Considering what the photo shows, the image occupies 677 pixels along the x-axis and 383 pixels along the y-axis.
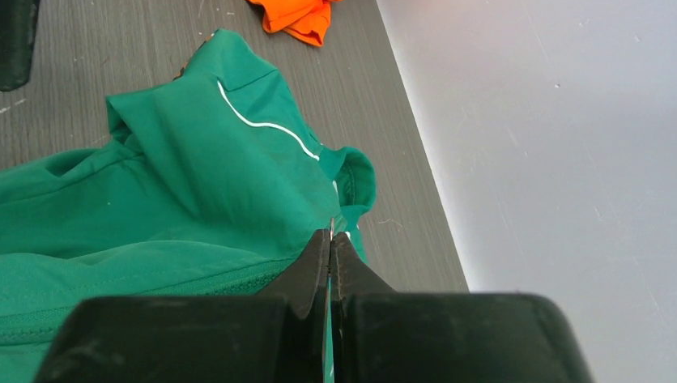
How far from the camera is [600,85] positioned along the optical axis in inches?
19.52

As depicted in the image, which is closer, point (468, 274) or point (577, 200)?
point (577, 200)

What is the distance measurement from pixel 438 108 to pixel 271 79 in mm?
420

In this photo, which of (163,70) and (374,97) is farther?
(374,97)

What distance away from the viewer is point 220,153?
0.237 meters

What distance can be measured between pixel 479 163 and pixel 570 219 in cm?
16.6

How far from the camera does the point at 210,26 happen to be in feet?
1.420

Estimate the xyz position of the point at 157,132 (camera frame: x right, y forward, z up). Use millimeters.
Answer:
(-130, 250, 43)

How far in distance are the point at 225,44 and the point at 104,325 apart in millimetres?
330

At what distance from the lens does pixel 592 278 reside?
502mm

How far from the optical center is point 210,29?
43.0cm

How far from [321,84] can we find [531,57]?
0.338 metres

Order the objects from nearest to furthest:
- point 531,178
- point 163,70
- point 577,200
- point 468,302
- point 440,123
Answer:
point 468,302
point 163,70
point 577,200
point 531,178
point 440,123

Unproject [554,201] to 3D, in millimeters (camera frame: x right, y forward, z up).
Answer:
(332, 536, -15)

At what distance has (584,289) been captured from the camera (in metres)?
0.509

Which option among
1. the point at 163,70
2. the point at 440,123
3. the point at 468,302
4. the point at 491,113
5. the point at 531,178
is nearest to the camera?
the point at 468,302

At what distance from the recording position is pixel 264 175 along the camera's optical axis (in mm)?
231

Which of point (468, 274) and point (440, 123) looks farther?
point (440, 123)

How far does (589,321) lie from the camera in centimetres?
50.4

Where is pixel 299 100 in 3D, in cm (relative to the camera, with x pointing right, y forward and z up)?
(-5.5, 49.1, 12.7)

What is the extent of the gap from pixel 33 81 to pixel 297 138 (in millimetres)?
224

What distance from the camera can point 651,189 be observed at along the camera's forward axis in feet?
1.502

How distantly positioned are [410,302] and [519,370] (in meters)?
0.011
